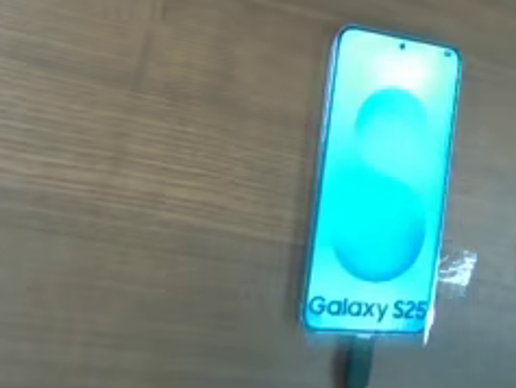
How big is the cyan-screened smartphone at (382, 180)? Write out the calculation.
Real size ≈ 14.5 cm
Edge pixels: (366, 331), (398, 34)
Size in the image = √((398 - 366)² + (331 - 34)²) = 299 px
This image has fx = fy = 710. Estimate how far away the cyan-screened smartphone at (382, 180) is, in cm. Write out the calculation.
Distance from the camera = focal length × real size / size in the image = 710 × 14.5 / 299 = 34.4 cm
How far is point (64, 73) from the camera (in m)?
0.296
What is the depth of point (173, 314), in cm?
31.4
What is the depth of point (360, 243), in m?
0.340
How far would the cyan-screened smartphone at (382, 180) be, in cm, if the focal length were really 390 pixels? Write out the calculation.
Distance from the camera = focal length × real size / size in the image = 390 × 14.5 / 299 = 18.9 cm
